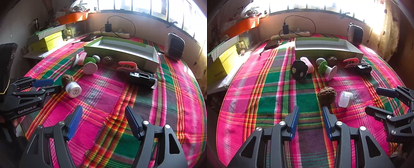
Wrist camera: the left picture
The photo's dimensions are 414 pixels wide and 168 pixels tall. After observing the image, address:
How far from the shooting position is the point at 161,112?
4.68 inches

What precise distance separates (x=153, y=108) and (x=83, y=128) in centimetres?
13.1

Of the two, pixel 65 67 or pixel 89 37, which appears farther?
pixel 89 37

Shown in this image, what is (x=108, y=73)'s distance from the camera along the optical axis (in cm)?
19.4

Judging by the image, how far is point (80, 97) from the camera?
0.15m

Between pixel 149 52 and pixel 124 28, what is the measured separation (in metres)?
0.37

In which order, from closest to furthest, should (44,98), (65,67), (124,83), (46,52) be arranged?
1. (44,98)
2. (124,83)
3. (65,67)
4. (46,52)

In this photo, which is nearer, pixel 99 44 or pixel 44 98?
pixel 44 98

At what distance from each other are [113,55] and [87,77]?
0.10m

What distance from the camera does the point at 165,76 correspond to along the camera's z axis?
0.606 feet

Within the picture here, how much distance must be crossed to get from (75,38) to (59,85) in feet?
1.73

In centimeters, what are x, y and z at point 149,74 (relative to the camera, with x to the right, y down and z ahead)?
(11.9, -3.1, 17.7)

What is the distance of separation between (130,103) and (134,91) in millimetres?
32

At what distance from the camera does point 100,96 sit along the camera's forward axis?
0.493 ft

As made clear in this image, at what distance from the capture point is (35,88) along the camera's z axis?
0.17 meters

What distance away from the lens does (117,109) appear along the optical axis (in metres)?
0.13

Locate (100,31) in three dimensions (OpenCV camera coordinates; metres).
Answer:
(-0.022, -0.403, 0.487)

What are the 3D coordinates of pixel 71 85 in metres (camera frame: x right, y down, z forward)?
(-0.057, -0.002, 0.136)

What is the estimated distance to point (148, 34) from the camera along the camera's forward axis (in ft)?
1.40

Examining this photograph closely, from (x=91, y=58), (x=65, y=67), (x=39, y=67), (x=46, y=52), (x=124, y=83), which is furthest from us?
(x=46, y=52)

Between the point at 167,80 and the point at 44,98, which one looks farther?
the point at 167,80

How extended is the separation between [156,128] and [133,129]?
0.089 ft

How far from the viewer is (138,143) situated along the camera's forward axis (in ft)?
0.29
